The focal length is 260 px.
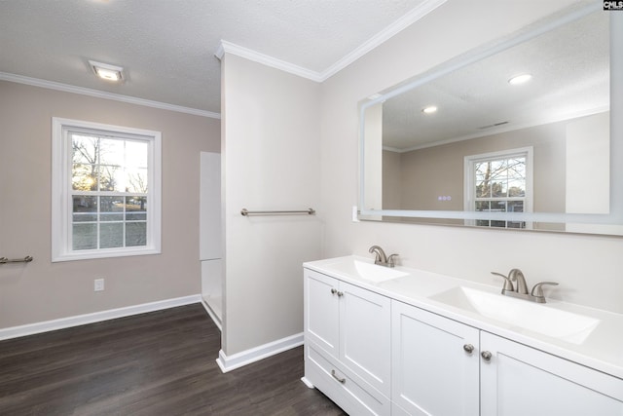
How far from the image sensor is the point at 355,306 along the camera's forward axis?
4.89ft

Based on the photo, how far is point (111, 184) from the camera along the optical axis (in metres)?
3.04

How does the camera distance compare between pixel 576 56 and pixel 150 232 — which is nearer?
pixel 576 56

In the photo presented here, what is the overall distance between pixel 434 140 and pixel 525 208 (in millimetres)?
630

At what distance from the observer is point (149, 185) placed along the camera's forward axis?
3201 millimetres

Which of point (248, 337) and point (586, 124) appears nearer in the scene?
point (586, 124)

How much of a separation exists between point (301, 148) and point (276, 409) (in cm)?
197

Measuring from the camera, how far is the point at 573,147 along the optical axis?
1.11 metres

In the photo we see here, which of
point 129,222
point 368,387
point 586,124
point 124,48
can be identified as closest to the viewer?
point 586,124

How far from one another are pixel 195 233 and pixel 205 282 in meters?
0.67

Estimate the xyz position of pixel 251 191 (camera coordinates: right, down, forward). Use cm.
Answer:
(-49, -14, 216)

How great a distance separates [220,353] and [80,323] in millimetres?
1843

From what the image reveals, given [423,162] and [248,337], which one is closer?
[423,162]

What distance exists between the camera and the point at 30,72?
2.43m

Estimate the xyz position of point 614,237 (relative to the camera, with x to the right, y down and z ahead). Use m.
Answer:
(1.18, 0.11, 1.02)

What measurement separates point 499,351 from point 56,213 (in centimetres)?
375

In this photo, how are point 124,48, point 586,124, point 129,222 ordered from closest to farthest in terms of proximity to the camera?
point 586,124 → point 124,48 → point 129,222

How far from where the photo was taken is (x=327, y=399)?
5.70 feet

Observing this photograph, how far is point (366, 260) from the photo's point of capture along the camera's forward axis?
80.1 inches

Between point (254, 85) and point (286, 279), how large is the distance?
1.68 meters

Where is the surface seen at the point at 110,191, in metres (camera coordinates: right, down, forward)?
(-2.32, -0.19, 3.02)

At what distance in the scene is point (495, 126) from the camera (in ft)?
4.47

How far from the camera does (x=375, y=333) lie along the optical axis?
4.50 feet
